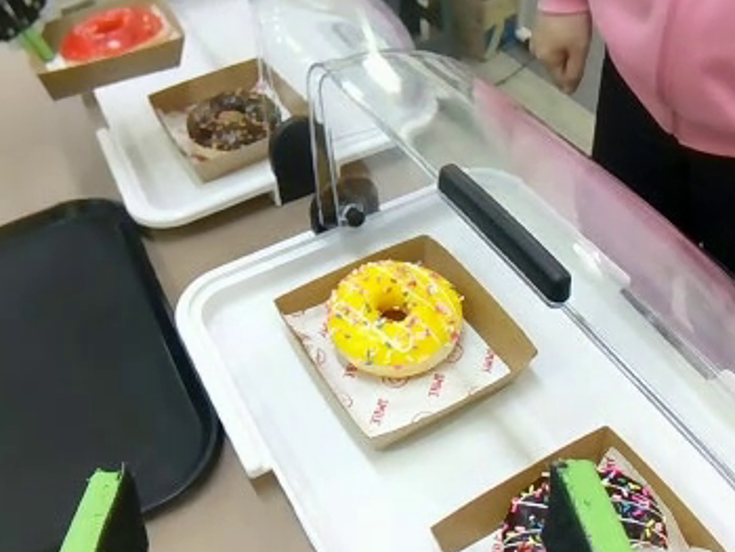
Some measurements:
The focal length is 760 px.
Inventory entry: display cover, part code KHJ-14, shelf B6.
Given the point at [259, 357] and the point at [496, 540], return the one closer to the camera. The point at [496, 540]
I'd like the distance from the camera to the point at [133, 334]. 22.5 inches
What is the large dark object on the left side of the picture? It is an empty black tray.
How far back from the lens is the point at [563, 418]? 19.0 inches
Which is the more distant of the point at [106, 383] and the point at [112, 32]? The point at [112, 32]
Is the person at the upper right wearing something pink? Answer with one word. Yes
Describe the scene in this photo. Several decorated donuts sit in brown cardboard boxes, most of them on white trays with clear covers. An empty black tray lies on the table to the left, and a person wearing a pink top stands at the upper right. Green-tipped gripper fingers show at the bottom of the view.
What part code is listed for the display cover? KHJ-14
